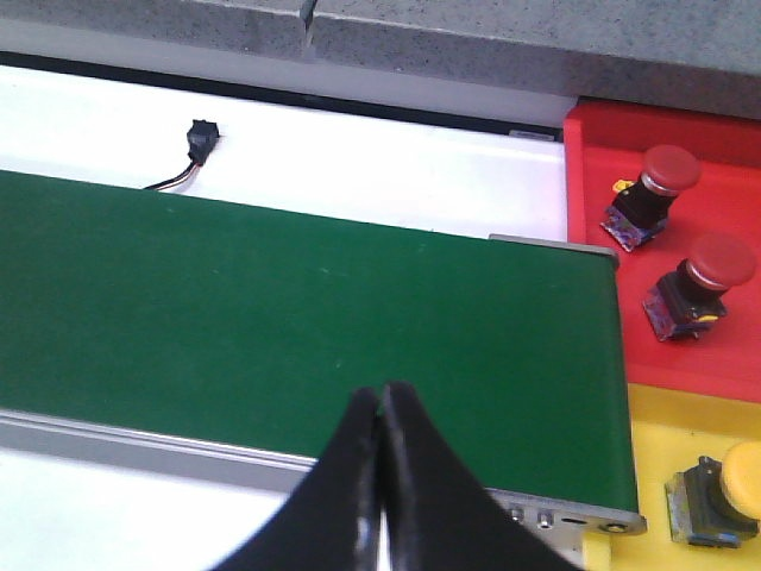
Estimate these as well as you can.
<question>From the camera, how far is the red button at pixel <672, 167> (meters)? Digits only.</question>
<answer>0.388</answer>
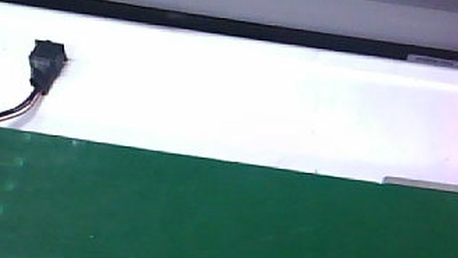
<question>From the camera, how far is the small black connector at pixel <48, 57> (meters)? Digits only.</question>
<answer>0.481</answer>
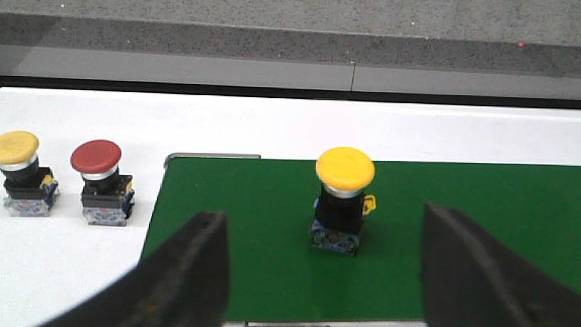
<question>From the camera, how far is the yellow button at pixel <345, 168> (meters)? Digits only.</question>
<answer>0.322</answer>
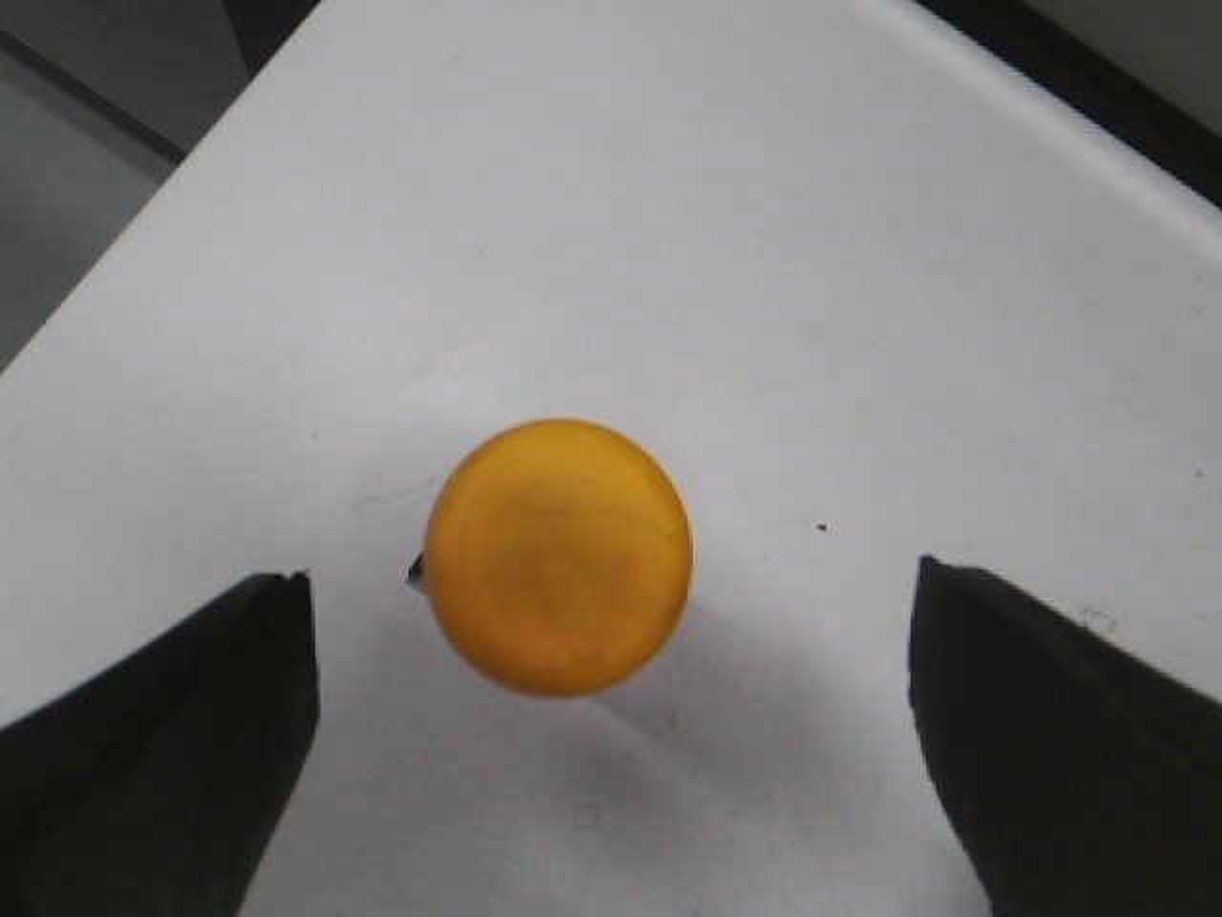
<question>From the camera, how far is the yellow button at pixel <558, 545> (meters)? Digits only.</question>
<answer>0.132</answer>
